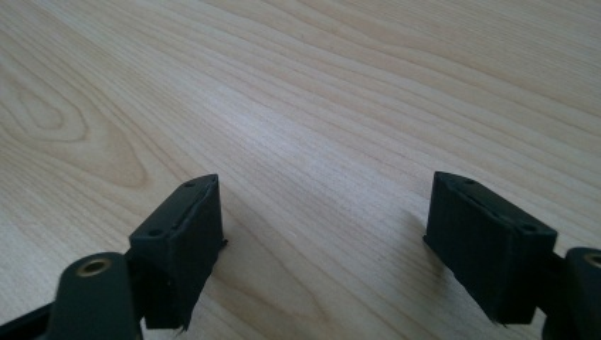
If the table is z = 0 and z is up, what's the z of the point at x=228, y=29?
0.0 centimeters
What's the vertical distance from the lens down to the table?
10.3 centimeters
